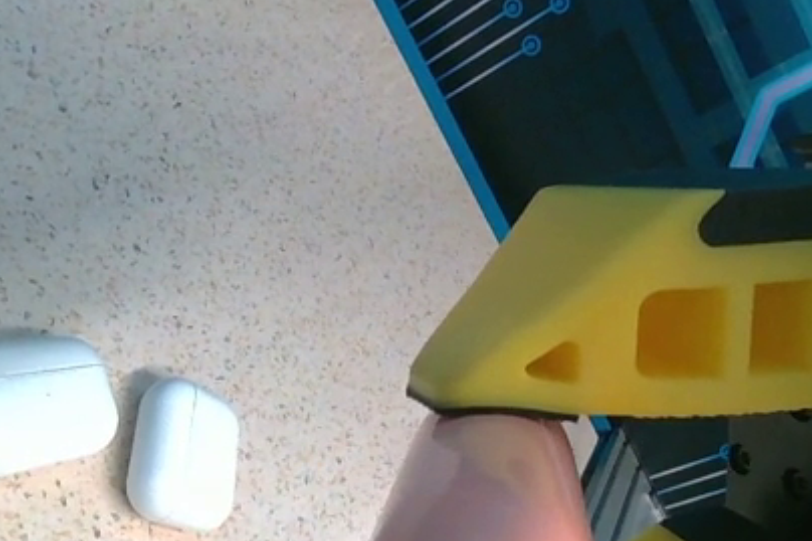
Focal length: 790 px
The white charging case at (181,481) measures 4.1 cm across.
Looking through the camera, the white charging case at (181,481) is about 29.6 cm away.
